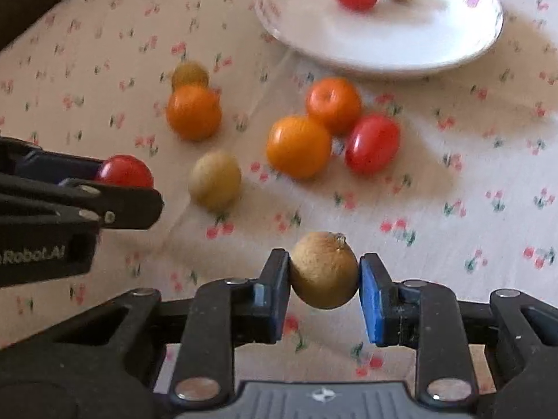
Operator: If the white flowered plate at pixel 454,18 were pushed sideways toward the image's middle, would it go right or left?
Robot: Left
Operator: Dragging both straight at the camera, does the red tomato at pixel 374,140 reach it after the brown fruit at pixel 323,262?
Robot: Yes
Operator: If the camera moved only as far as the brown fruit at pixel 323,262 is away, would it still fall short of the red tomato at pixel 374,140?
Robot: Yes
